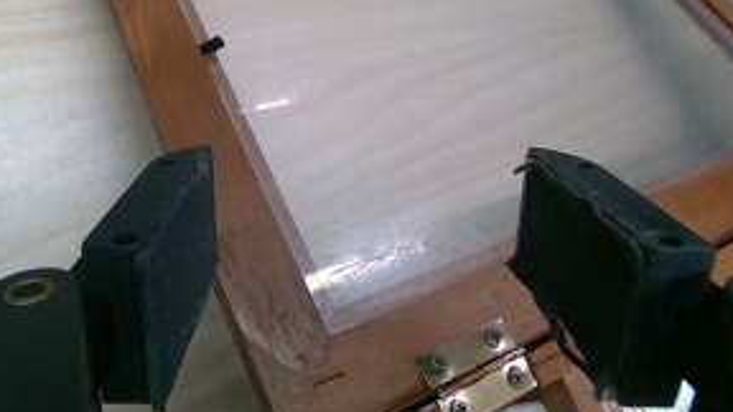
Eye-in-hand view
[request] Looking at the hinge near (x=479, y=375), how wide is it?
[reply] Around 1.5 centimetres, I'd say.
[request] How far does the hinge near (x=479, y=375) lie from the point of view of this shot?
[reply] 11.5 centimetres from the camera.
